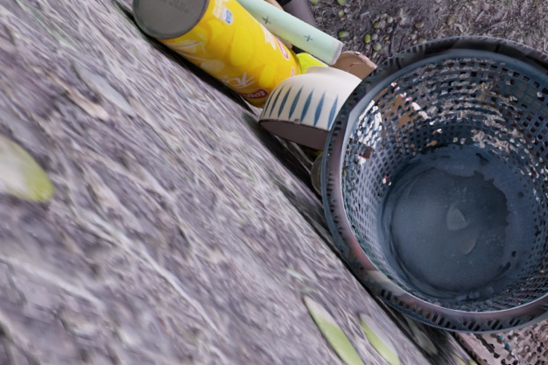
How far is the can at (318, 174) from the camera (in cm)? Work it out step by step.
Edge pixels: (318, 197), (369, 154)
True span ~ 6.5 cm
Span in the image = sqrt((369 - 318)**2 + (197 - 154)**2) = 67 px
Focal length ~ 800 px
Depth = focal length * true span / span in the image = 800 * 6.5 / 67 = 77.6 cm
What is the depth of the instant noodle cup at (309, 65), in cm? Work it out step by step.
Edge pixels: (305, 53), (318, 152)
True span ~ 12.0 cm
Span in the image = sqrt((318 - 305)**2 + (152 - 53)**2) = 100 px
Depth = focal length * true span / span in the image = 800 * 12.0 / 100 = 96.0 cm
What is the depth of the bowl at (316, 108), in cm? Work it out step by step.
Edge pixels: (327, 66), (285, 140)
True span ~ 8.0 cm
Span in the image = sqrt((327 - 285)**2 + (140 - 66)**2) = 85 px
Depth = focal length * true span / span in the image = 800 * 8.0 / 85 = 75.3 cm
